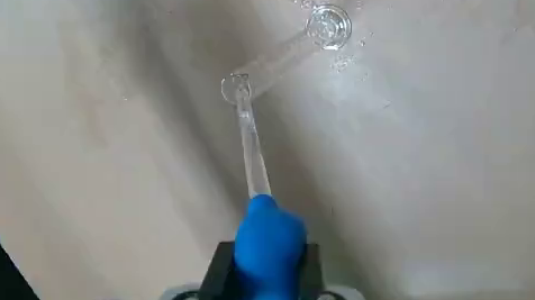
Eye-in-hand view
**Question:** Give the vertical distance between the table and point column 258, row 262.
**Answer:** 17.7 inches

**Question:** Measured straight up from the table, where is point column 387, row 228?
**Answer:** 0.0 inches

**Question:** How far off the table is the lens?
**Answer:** 21.2 inches

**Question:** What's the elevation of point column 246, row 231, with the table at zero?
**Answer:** 17.4 inches

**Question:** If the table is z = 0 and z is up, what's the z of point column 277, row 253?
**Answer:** 17.5 inches

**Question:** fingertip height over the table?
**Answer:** 17.0 inches

